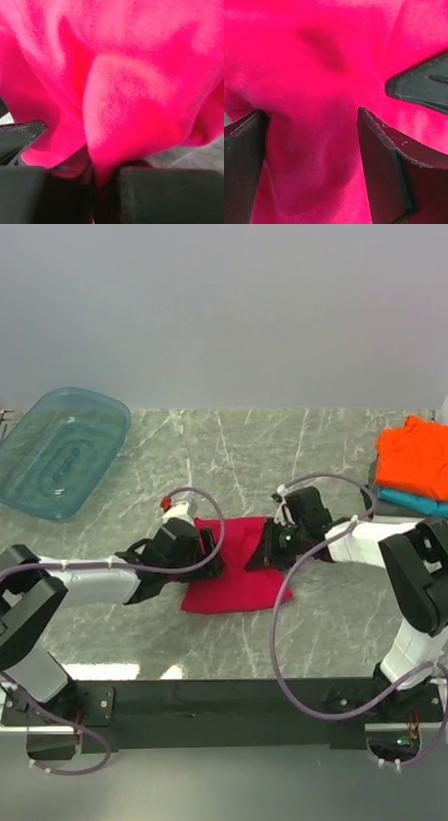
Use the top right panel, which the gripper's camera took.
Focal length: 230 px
So how far away from us is the cloth near [312, 28] in this picture, in millimetres? Answer in JSON.
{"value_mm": 137}
For this frame, decide whether the end effector is aligned with the cloth near [312, 28] to within 26 mm. Answer in JSON.
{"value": false}
